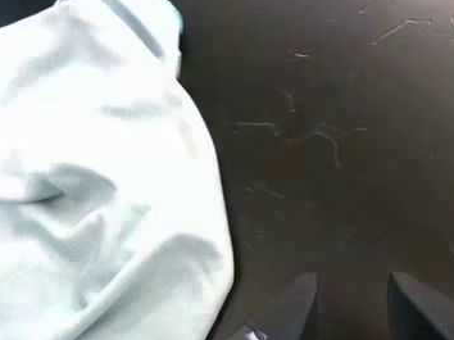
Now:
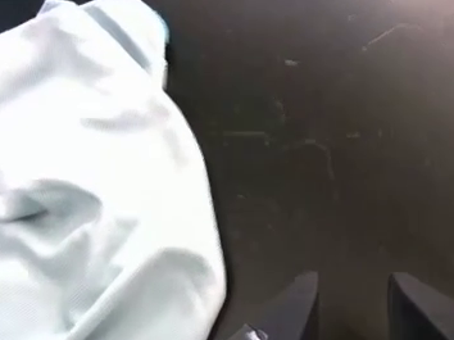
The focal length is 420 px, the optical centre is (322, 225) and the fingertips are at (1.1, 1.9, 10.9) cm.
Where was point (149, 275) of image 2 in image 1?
[161, 258]
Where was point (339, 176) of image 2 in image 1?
[345, 168]
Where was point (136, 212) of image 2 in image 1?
[149, 198]
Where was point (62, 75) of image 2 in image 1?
[80, 62]
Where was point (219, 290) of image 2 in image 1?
[228, 275]
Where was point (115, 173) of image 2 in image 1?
[130, 160]
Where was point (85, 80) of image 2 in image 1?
[102, 68]
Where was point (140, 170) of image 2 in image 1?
[153, 157]
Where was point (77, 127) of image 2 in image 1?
[94, 114]
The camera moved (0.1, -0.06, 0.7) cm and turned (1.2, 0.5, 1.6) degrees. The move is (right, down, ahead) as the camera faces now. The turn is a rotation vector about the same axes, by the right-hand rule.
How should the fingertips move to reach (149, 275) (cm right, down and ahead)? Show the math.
Same point in image 1: (161, 258)
Lens distortion: small
Without the rotation = (161, 258) rotated by (-1.2, -0.5, -1.6) degrees = (158, 272)
Disparity in x = 158 - 149 = 9 px, too small to triangulate
Depth ~ 19.2 cm
Right of the camera = (x - centre x) * depth / focal length = (149 - 322) * 19.2 / 420 = -7.9 cm
Down from the camera = (y - centre y) * depth / focal length = (275 - 225) * 19.2 / 420 = 2.3 cm
From the fingertips = (right, down, depth) - fingertips = (-7.9, 2.3, 19.2) - (1.1, 1.9, 10.9) = (-9.0, 0.4, 8.3) cm
Between the fingers? no
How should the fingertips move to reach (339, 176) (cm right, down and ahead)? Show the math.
Same point in image 1: (345, 168)
Lens distortion: small
Without the rotation = (345, 168) rotated by (-1.2, -0.5, -1.6) degrees = (340, 176)
Disparity in x = 340 - 339 = 1 px, too small to triangulate
Depth ~ 22.5 cm
Right of the camera = (x - centre x) * depth / focal length = (339 - 322) * 22.5 / 420 = 0.9 cm
Down from the camera = (y - centre y) * depth / focal length = (176 - 225) * 22.5 / 420 = -2.6 cm
From the fingertips = (right, down, depth) - fingertips = (0.9, -2.6, 22.5) - (1.1, 1.9, 10.9) = (-0.2, -4.5, 11.6) cm
Between the fingers? no
